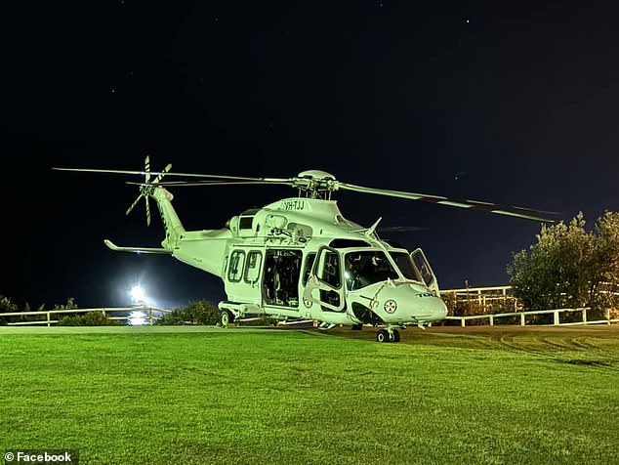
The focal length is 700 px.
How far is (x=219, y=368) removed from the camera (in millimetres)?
9031

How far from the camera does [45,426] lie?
5.61m

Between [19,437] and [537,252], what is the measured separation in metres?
22.7

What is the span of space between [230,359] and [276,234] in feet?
18.2

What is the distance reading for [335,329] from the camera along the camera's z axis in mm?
16500

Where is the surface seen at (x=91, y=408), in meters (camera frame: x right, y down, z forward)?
(-1.98, 1.60, 6.33)

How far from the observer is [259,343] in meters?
12.4

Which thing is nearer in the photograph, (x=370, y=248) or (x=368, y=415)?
(x=368, y=415)

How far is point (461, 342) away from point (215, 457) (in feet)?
29.0

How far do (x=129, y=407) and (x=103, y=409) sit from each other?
0.78 ft

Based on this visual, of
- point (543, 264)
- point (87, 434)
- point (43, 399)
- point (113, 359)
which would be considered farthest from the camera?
point (543, 264)

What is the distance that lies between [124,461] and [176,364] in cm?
463

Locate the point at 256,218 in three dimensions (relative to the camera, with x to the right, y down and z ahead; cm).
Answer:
(-121, -32, 1588)

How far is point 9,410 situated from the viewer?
6184 millimetres

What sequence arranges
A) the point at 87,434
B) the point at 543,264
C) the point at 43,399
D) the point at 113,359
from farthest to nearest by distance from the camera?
the point at 543,264, the point at 113,359, the point at 43,399, the point at 87,434

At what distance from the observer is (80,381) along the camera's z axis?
25.6 ft

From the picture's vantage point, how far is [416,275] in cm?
1321

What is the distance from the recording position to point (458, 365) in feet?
31.2

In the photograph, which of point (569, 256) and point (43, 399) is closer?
point (43, 399)

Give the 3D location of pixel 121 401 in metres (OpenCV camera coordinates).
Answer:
(-1.79, 1.62, 6.66)

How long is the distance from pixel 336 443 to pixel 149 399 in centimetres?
235

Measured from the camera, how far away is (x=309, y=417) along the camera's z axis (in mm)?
6113

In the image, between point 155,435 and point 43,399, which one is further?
point 43,399
